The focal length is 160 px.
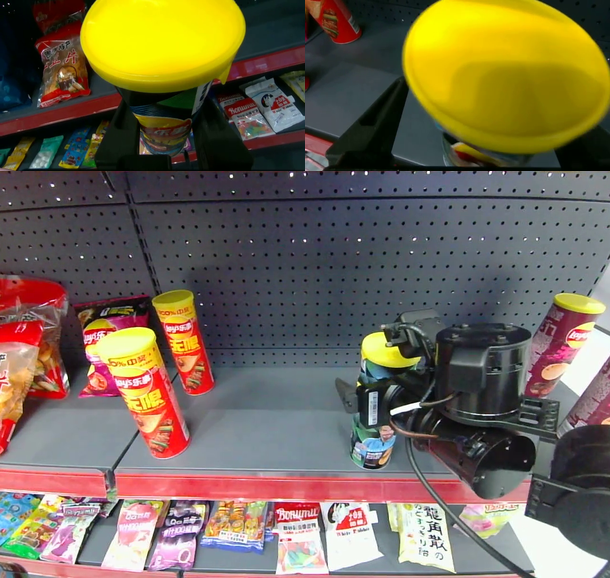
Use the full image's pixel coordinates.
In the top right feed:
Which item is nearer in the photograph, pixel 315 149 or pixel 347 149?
pixel 347 149

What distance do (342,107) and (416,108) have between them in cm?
12.6

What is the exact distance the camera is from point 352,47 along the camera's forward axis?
13.83 inches

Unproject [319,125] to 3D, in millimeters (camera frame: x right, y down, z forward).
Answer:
(-220, 62, 249)

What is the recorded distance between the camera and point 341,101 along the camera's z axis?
0.275 metres

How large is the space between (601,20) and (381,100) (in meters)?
0.377

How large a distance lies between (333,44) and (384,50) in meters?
0.117

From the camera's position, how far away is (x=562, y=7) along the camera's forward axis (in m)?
0.284

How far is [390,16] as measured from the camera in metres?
0.397

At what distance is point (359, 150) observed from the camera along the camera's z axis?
0.066m

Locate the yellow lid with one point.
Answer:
[505, 75]

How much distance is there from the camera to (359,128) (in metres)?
0.076

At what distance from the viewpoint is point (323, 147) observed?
23.9cm

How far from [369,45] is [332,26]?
0.073m

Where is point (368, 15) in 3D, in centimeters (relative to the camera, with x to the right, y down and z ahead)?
(-23.3, -18.4, 40.6)

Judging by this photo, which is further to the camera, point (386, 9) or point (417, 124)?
point (386, 9)

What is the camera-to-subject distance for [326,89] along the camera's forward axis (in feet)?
0.944

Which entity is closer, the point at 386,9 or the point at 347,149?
the point at 347,149
